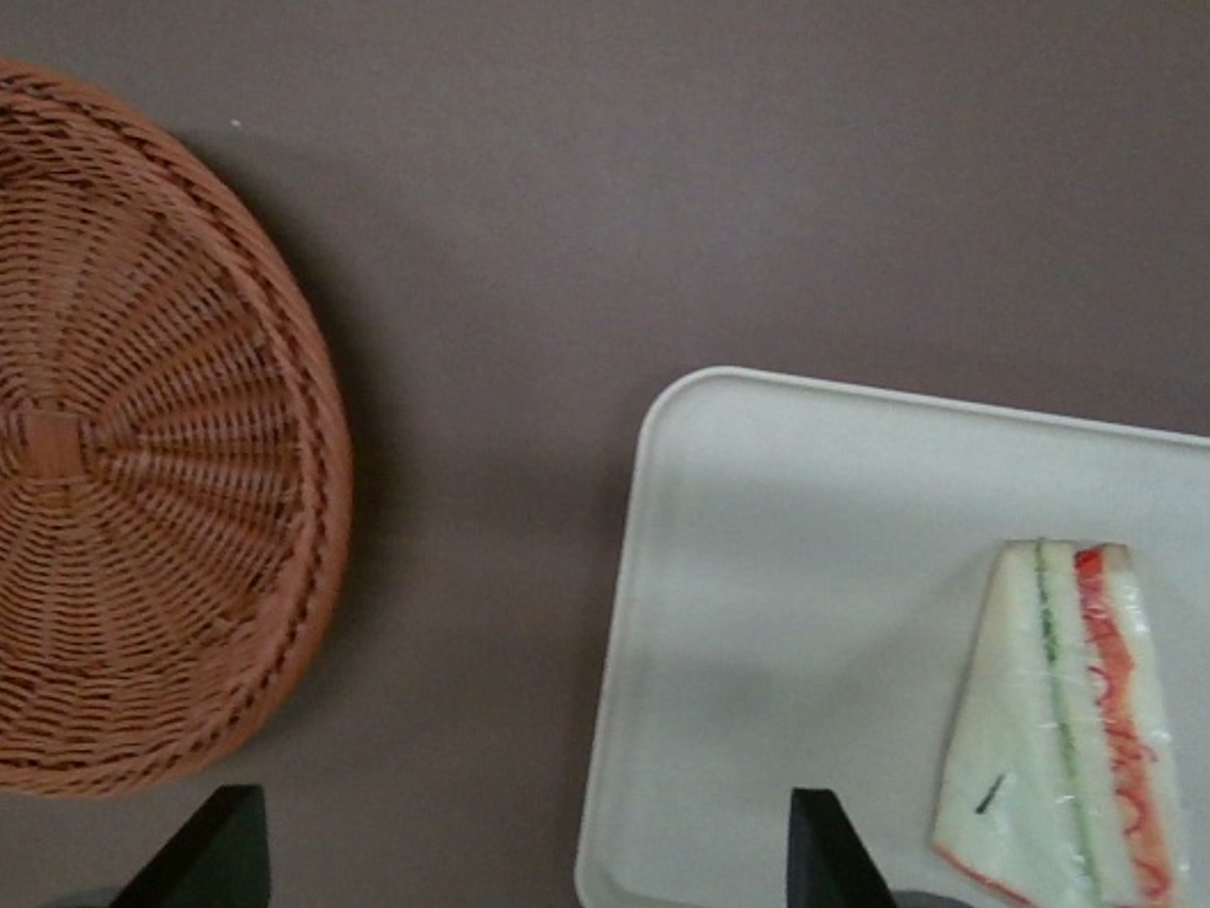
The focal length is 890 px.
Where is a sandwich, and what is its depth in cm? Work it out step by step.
Location: (1064, 744)
Edge pixels: (945, 756), (1171, 737)
Span in the image = √((1171 − 945)² + (756 − 737)²) = 227 px
Real span ≈ 8.5 cm
Distance from the camera = focal length × real span ÷ span in the image = 890 × 8.5 ÷ 227 = 33.3 cm
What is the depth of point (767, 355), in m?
0.350
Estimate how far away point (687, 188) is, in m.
0.340
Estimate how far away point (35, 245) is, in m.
0.368
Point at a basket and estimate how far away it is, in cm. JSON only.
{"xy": [81, 435], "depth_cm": 38.2}
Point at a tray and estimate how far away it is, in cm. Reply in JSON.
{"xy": [778, 550], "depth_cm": 36.6}
